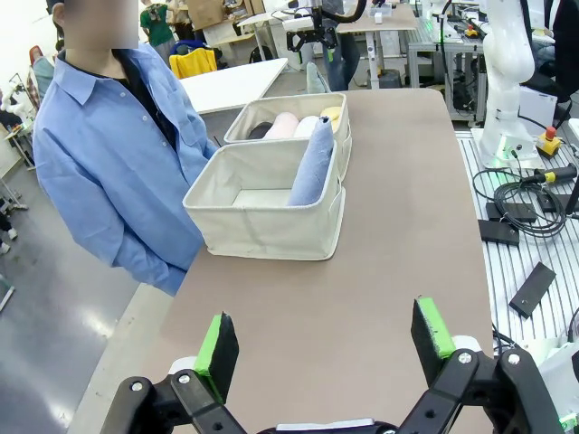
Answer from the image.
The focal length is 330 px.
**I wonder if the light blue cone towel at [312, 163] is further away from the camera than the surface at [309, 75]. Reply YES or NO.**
NO

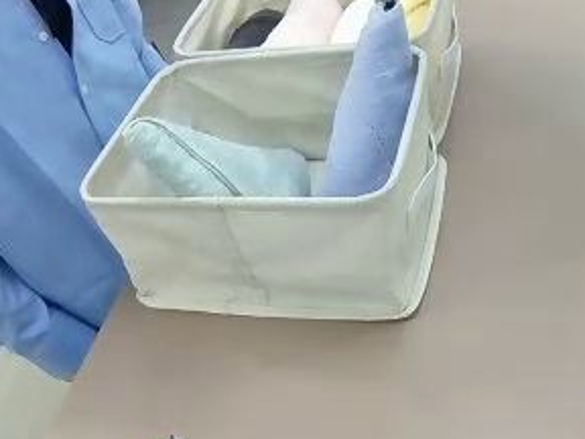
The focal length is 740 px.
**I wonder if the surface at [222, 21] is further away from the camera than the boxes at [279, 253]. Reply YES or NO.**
YES

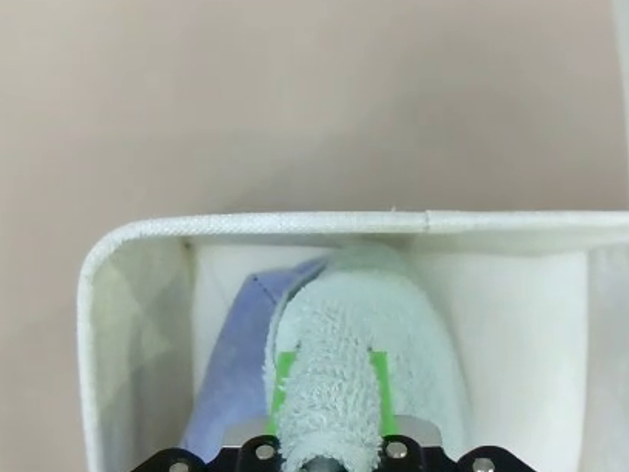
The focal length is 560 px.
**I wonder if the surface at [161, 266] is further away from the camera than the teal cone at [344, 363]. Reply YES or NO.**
YES

